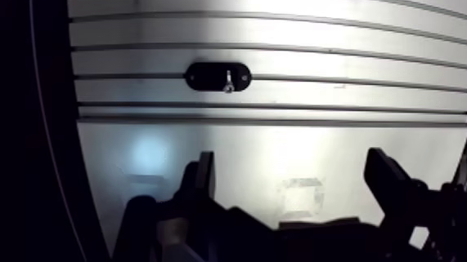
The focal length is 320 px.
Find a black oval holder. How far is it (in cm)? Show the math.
Location: (201, 76)
Edge pixels: (183, 77), (252, 77)
Size in pixels = 252 − 183 = 69 px
Actual size ≈ 10.9 cm
Depth = focal length × actual size ÷ size in pixels = 320 × 10.9 ÷ 69 = 50.6 cm
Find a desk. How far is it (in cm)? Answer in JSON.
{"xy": [300, 46], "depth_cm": 49.1}
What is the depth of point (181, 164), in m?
0.551
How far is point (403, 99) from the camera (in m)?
0.528
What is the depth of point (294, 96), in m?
0.521
